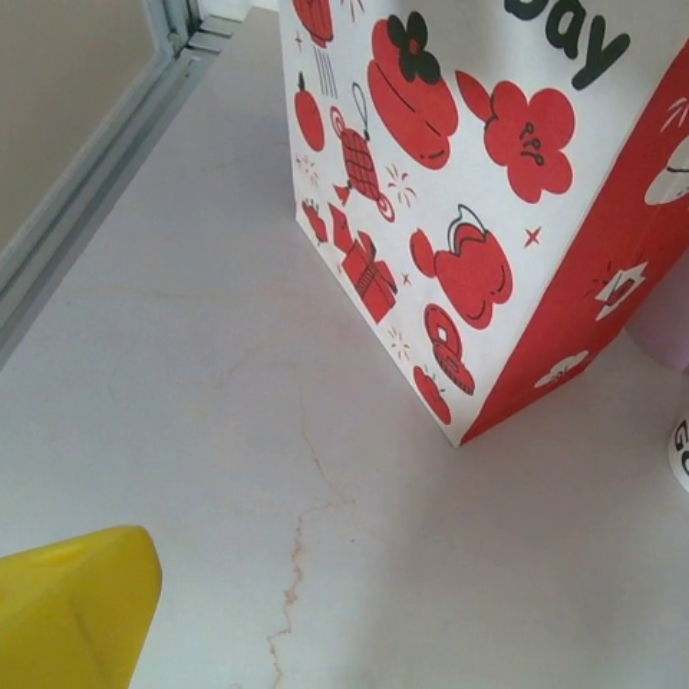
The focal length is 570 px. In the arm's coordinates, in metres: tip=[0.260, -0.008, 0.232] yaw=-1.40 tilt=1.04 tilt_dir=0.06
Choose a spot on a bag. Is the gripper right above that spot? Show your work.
Bag: pixel (501, 188)
Spot straight below the gripper: (364, 660)
Offset right in the picture ≈ 0.031 m
Offset up in the picture ≈ 0.134 m
Picture right, in the arm's axes = (cos(yaw), sin(yaw)) = (cos(-1.40), sin(-1.40)) = (0.170, -0.985)
Picture up, in the arm's axes = (-sin(yaw), cos(yaw)) = (0.985, 0.170)
Move = offset right × picture right + offset up × picture up = 0.031 × (0.170, -0.985) + 0.134 × (0.985, 0.170) = (0.137, -0.008) m
Goal = tip + move = (0.260, -0.008) + (0.137, -0.008) = (0.397, -0.016) m
Distance to move = √(0.137² + (-0.008)²) = 0.137 m
Lined up (within 0.02 m)? 0.137 ≥ 0.02, so no
